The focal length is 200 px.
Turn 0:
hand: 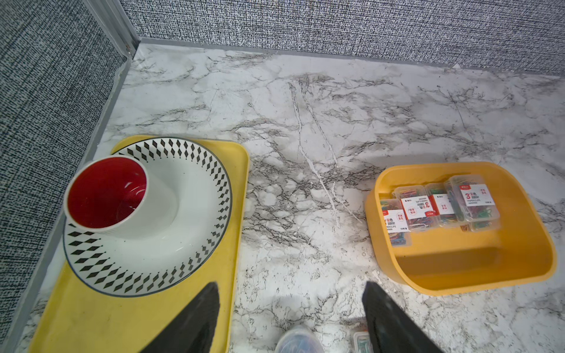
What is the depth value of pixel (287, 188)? 0.329 metres
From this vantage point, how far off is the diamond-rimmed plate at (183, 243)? 0.273 metres
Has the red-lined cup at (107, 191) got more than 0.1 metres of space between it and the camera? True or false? true
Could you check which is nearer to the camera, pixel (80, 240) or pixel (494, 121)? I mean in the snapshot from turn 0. pixel (80, 240)
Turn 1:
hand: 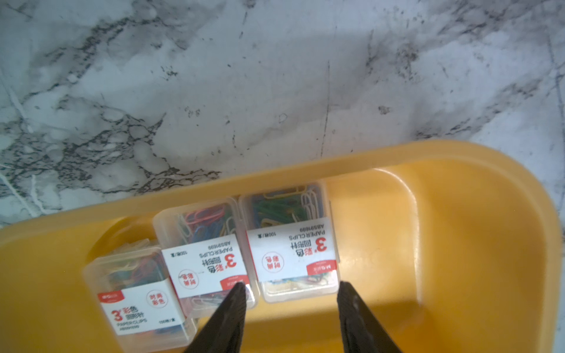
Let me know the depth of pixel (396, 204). 0.127 metres
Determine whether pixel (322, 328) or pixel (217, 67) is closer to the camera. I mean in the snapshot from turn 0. pixel (322, 328)
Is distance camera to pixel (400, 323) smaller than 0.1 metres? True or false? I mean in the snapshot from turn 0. true
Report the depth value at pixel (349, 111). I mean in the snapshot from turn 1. 0.117 metres
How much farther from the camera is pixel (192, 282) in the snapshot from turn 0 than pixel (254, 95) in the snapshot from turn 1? 0.147 metres
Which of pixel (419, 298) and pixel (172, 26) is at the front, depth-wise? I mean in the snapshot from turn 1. pixel (172, 26)
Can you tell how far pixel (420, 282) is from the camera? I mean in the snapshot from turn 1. 0.139 metres
